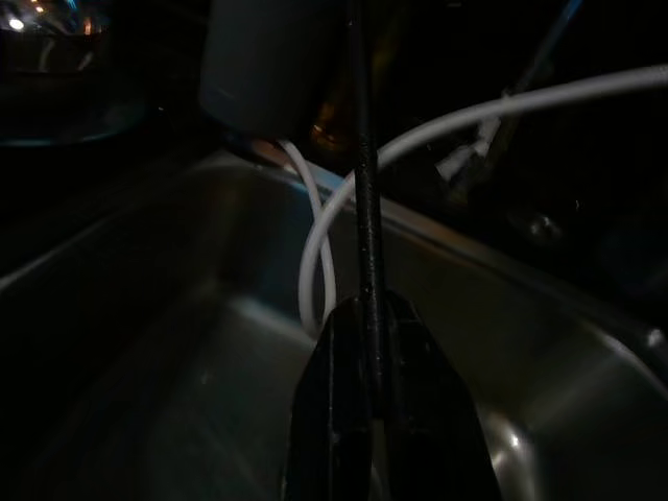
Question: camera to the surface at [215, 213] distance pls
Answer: 438 mm

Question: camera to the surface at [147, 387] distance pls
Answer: 404 mm

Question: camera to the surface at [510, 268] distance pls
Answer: 453 mm

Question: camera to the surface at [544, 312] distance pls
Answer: 452 mm

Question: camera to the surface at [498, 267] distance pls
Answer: 446 mm

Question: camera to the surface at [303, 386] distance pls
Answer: 75 mm

